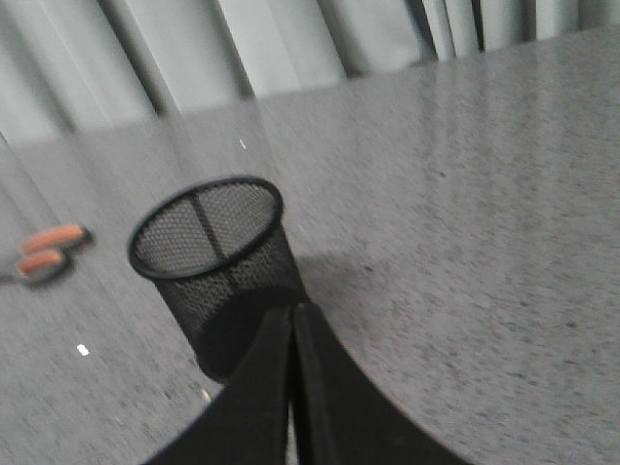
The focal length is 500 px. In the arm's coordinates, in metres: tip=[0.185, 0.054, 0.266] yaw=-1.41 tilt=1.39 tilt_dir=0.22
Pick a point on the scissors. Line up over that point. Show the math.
Scissors: at (41, 259)
Going straight down, the gripper lands: below the picture
Gap right in the picture: about -0.281 m
Gap up in the picture: about 0.296 m
Picture right, in the arm's axes = (cos(yaw), sin(yaw)) = (cos(-1.41), sin(-1.41)) = (0.160, -0.987)
Picture up, in the arm's axes = (-sin(yaw), cos(yaw)) = (0.987, 0.160)
Move = gap right * picture right + gap up * picture up = -0.281 * (0.160, -0.987) + 0.296 * (0.987, 0.160) = (0.247, 0.325) m
New position = tip + move = (0.185, 0.054) + (0.247, 0.325) = (0.432, 0.379) m
Distance to move = sqrt(0.247^2 + 0.325^2) = 0.408 m
Already lined up (within 0.02 m)? 0.408 >= 0.02, so no
